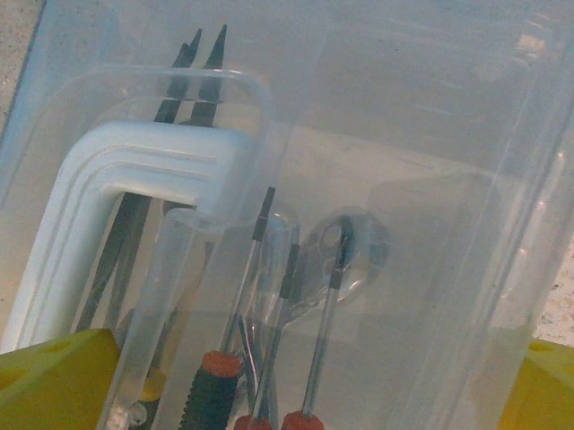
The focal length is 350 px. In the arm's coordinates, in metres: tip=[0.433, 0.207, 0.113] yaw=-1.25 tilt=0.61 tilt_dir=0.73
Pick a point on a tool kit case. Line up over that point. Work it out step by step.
Tool kit case: at (316, 193)
Going straight down, the gripper lands at: (343, 299)
Offset right in the picture ≈ -0.013 m
Offset up in the picture ≈ 0.058 m
Picture right, in the arm's axes = (cos(yaw), sin(yaw)) = (cos(-1.25), sin(-1.25)) = (0.315, -0.949)
Picture up, in the arm's axes = (-sin(yaw), cos(yaw)) = (0.949, 0.315)
Move = offset right * picture right + offset up * picture up = -0.013 * (0.315, -0.949) + 0.058 * (0.949, 0.315) = (0.051, 0.031) m
New position = tip + move = (0.433, 0.207) + (0.051, 0.031) = (0.484, 0.238) m
Length of the move = sqrt(0.051^2 + 0.031^2) = 0.060 m
Already lined up (within 0.02 m)? 0.060 >= 0.02, so no
